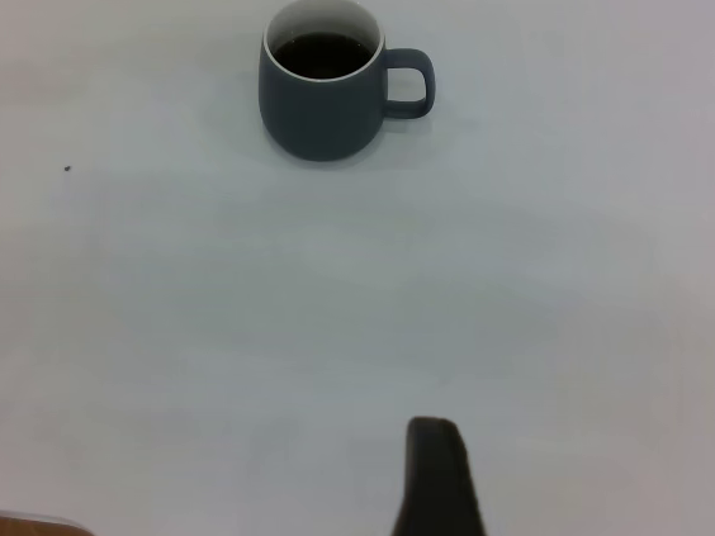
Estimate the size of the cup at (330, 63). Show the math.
Real size ≈ 10.8 cm
Opposite edges: (296, 1), (372, 138)
Size in the image = √((372 - 296)² + (138 - 1)²) = 157 px
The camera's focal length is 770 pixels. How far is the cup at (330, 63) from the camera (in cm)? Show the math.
Depth = focal length · real size / size in the image = 770 · 10.8 / 157 = 53.0 cm
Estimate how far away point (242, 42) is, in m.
0.619
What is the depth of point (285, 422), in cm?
46.9
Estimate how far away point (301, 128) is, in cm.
53.4
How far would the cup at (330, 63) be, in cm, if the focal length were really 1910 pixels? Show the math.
Depth = focal length · real size / size in the image = 1910 · 10.8 / 157 = 131.4 cm
